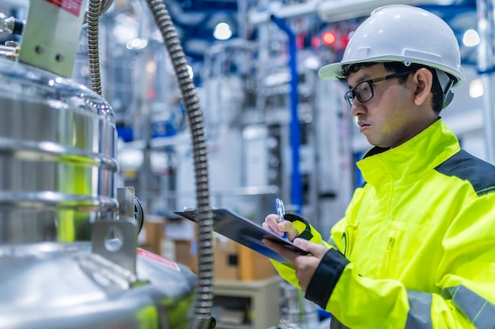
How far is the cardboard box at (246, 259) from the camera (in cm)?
247.9
